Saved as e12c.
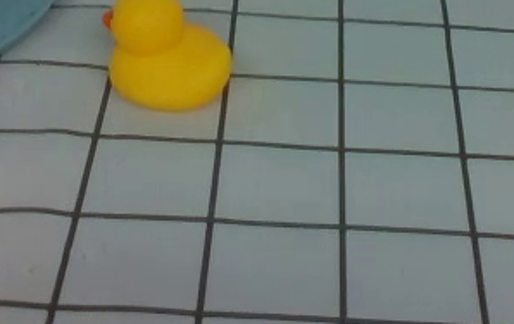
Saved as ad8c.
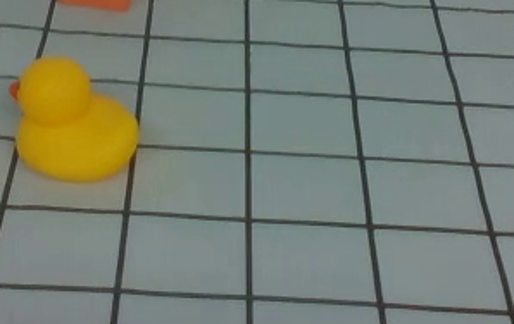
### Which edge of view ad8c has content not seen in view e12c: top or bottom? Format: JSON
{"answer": "top"}

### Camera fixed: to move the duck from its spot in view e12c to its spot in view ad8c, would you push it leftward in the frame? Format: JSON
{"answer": "yes"}

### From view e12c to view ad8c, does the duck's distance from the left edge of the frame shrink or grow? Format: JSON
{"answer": "shrink"}

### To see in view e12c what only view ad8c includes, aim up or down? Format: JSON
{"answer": "up"}

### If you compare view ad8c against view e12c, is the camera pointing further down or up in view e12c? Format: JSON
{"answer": "down"}

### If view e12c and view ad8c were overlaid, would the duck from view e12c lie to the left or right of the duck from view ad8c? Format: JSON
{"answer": "right"}

